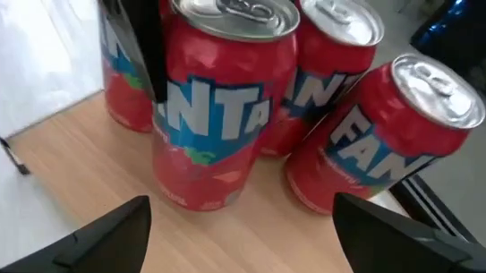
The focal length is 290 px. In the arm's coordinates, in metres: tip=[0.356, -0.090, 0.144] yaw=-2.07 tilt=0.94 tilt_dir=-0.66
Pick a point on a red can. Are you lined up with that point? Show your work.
Red can: at (216, 116)
Where the gripper would land if lowered vertically: (193, 271)
Gap right in the image ≈ -0.010 m (measured in the arm's xy plane; from this camera angle, the point appears right of the landing spot)
Gap up in the image ≈ 0.042 m
Image right, in the arm's axes = (cos(yaw), sin(yaw)) = (cos(-2.07), sin(-2.07)) = (-0.479, -0.878)
Image up, in the arm's axes = (-sin(yaw), cos(yaw)) = (0.878, -0.479)
Move = gap right × image right + gap up × image up = -0.010 × (-0.479, -0.878) + 0.042 × (0.878, -0.479) = (0.042, -0.011) m
Goal = tip + move = (0.356, -0.090) + (0.042, -0.011) = (0.398, -0.101) m
Length of the move = √(0.042² + (-0.011)²) = 0.043 m
Lined up (within 0.02 m)? 0.043 ≥ 0.02, so no
